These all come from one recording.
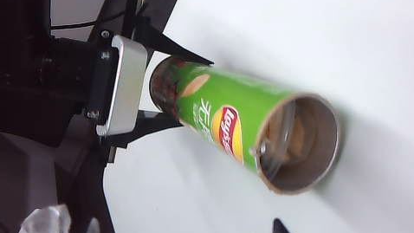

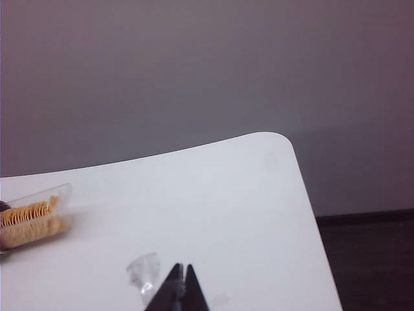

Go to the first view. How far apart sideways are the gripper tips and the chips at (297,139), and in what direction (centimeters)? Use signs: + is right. 6.1
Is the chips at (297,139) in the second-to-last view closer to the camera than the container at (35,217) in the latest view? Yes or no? yes
